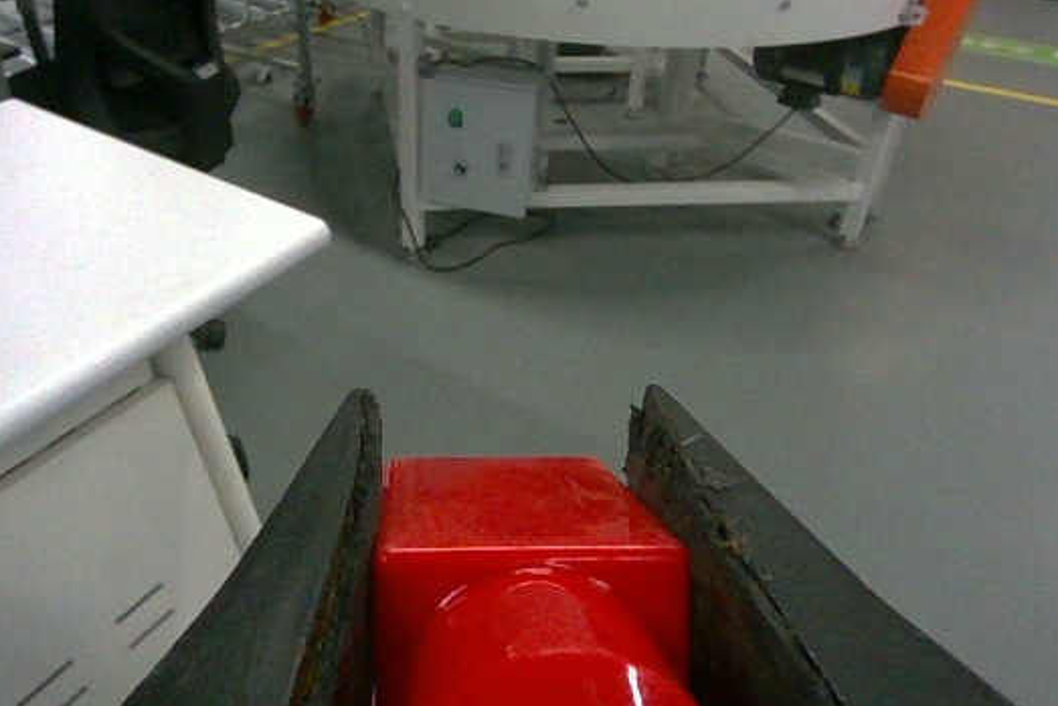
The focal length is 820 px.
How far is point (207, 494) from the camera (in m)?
0.789
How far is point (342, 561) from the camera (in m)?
0.070
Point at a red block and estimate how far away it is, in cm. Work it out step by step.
Pixel: (533, 587)
Edges: (377, 583), (688, 583)
Size in pixels = 688 - 377 = 311 px
Physical size: about 3.1 cm
Depth = focal length * physical size / size in pixels = 820 * 3.1 / 311 = 8.2 cm
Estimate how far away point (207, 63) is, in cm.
159.5
